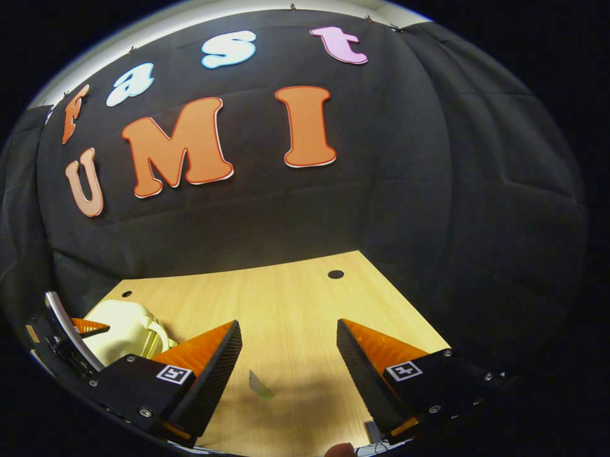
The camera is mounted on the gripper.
Q1. I'd like to know which is nearer the camera: the spot at pixel x=248, y=253 or the spot at pixel x=282, y=362. Answer in a sentence.
A1. In the depth comparison of the spot at pixel x=248, y=253 and the spot at pixel x=282, y=362, the closer one is the spot at pixel x=282, y=362.

Q2. Quick one: depth of the table located at x=288, y=285? In inches, please. Answer in a sentence.
A2. The distance from the camera to the table located at x=288, y=285 is 24.4 inches.

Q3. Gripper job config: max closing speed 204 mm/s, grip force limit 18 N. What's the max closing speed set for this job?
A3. The max closing speed is set to 204 mm/s.

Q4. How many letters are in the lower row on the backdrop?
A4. There are three letters in the lower row.

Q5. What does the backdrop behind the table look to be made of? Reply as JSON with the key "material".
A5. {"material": "fabric"}

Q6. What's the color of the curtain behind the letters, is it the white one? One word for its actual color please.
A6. Black

